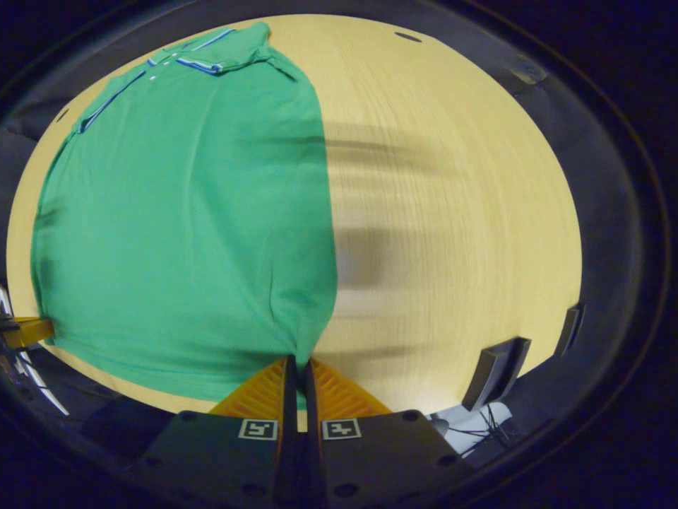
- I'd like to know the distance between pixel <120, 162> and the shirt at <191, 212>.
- 4.6 inches
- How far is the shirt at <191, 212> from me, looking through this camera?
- 4.8 inches
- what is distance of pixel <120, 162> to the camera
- 4.4 inches
